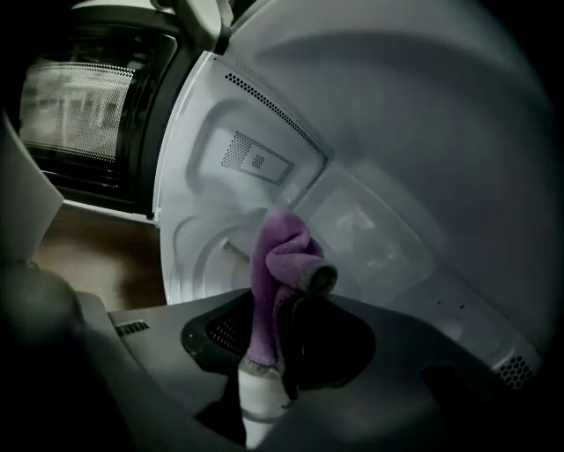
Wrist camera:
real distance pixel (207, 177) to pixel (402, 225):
32.0 centimetres.
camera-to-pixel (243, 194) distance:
23.3 centimetres.
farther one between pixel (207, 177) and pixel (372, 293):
Pixel (372, 293).
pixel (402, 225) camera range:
18.4 centimetres.
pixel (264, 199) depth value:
27.0 centimetres.
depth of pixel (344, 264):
25.2 centimetres.
